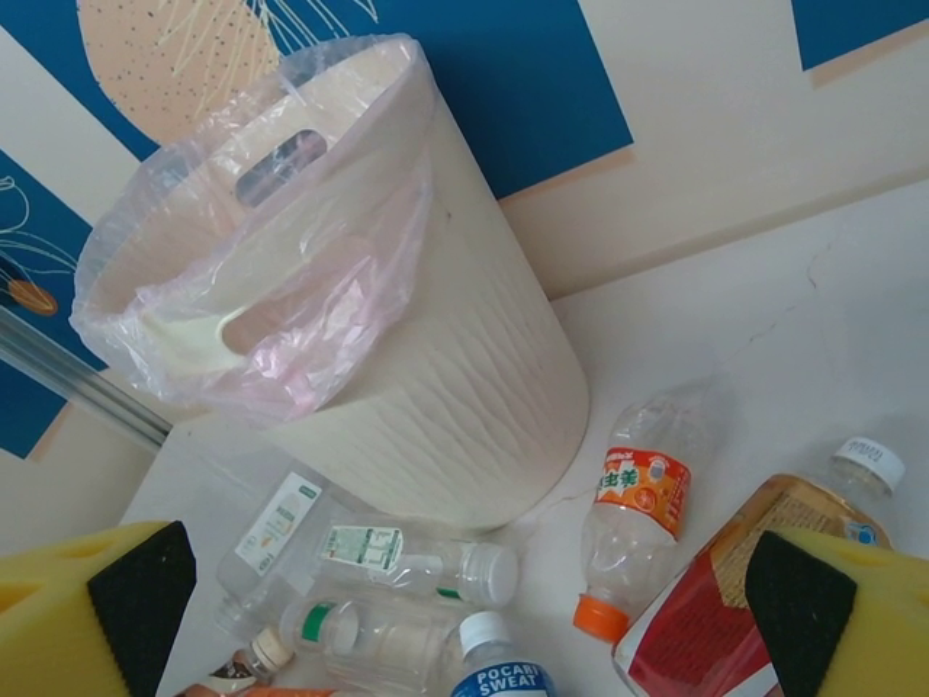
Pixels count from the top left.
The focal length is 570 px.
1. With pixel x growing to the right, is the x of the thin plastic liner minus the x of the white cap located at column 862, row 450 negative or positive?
Negative
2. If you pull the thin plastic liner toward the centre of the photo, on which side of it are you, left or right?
Right
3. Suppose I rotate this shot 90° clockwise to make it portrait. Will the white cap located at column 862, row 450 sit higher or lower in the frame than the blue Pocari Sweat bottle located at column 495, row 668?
Lower
